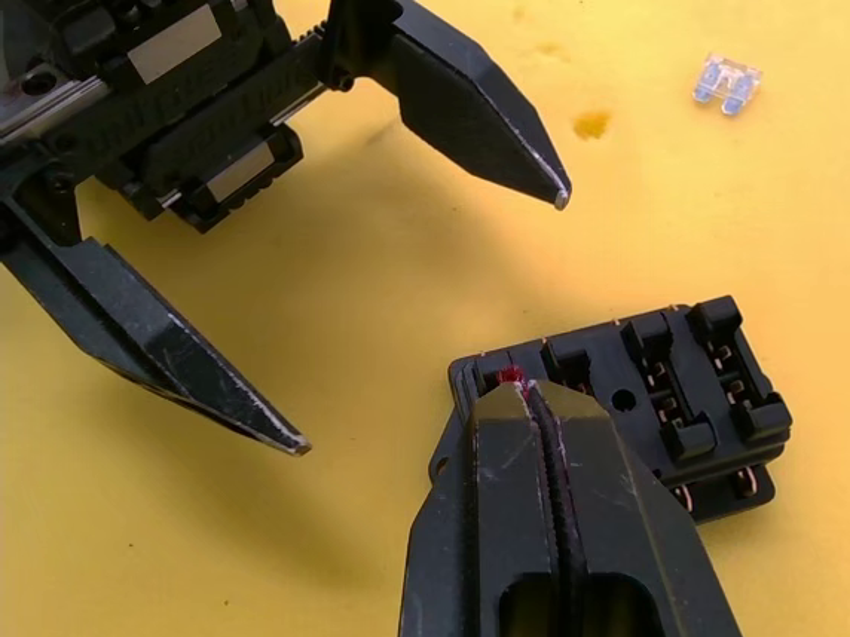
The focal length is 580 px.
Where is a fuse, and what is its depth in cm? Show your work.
Pixel: (728, 80)
Endpoints: (701, 76), (752, 96)
Span in pixels = sqrt((752 - 701)^2 + (96 - 76)^2) = 55 px
Actual span ≈ 1.8 cm
Depth = focal length * actual span / span in pixels = 580 * 1.8 / 55 = 19.0 cm
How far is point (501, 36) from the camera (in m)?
0.202
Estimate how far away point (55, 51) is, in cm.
10.7
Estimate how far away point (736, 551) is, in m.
0.136
